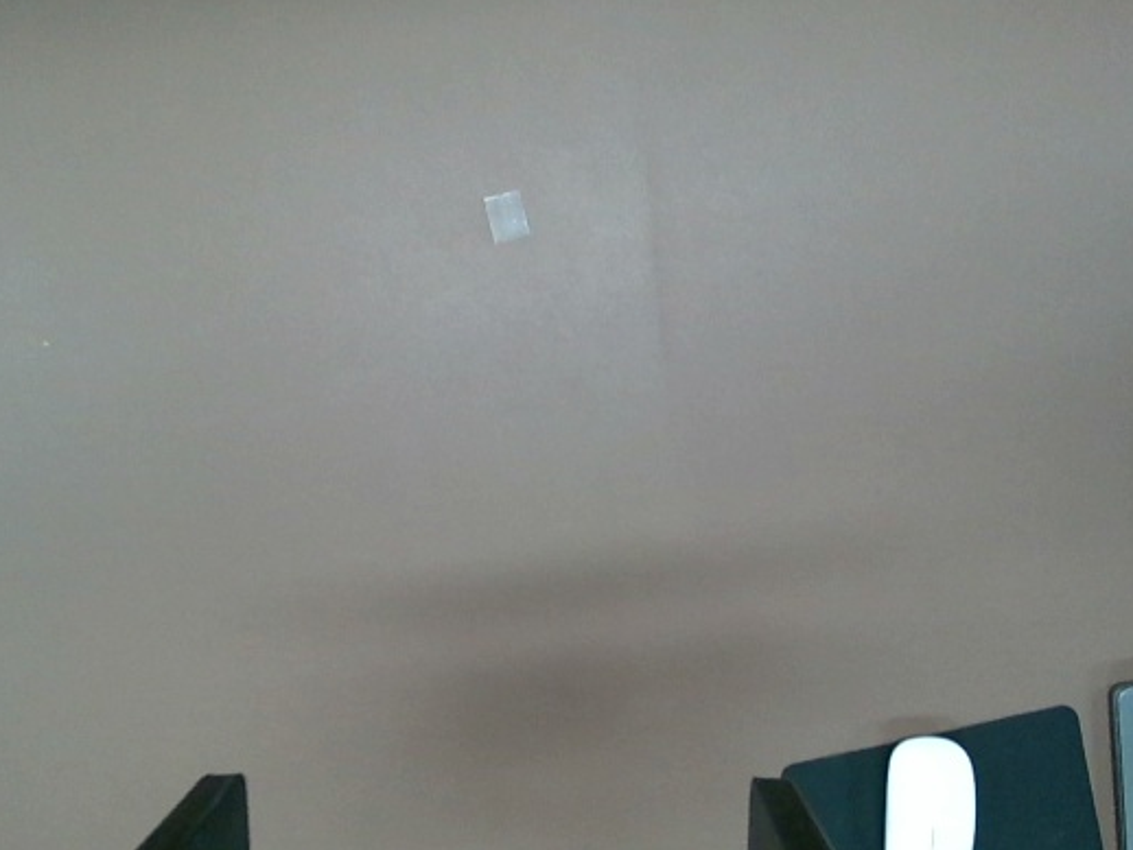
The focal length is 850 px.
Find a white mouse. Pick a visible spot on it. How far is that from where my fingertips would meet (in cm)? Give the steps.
Where the fingertips would meet: pixel (500, 797), depth: about 16.4 cm
White mouse: pixel (928, 768), depth: about 56.7 cm
Ahead = object depth - fingertip depth = 56.7 - 16.4 = 40.3 cm
Right of the fingertips: about 26.3 cm
Down from the fingertips: about 13.4 cm
Distance = sqrt(ahead^2 + right^2 + down^2) = sqrt(40.3^2 + 26.3^2 + 13.4^2) = 50.0 cm
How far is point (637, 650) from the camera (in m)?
0.58
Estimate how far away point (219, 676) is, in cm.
60.1
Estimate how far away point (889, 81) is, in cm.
53.3
